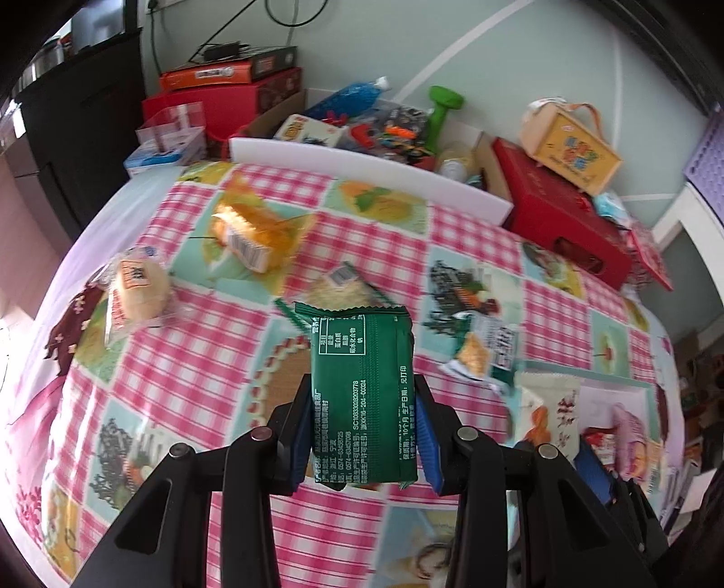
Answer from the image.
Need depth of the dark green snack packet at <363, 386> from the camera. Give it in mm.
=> 102 mm
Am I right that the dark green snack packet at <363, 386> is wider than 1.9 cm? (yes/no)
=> yes
